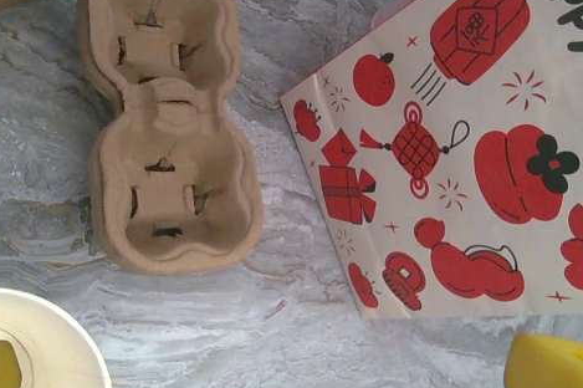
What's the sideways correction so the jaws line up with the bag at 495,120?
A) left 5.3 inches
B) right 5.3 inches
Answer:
B
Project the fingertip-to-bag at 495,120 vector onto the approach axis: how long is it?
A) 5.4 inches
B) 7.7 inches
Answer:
B
